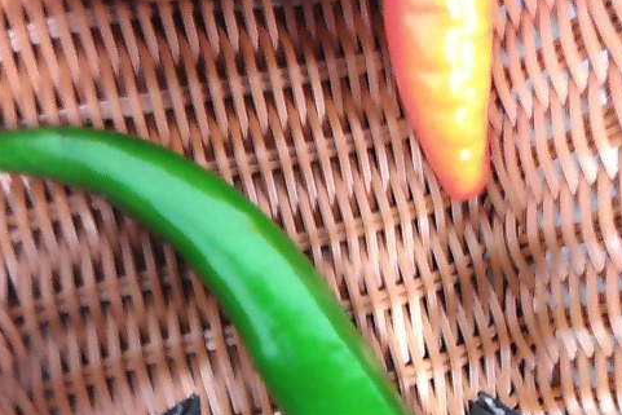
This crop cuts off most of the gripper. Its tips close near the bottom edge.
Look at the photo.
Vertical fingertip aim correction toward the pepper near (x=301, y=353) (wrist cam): Up.
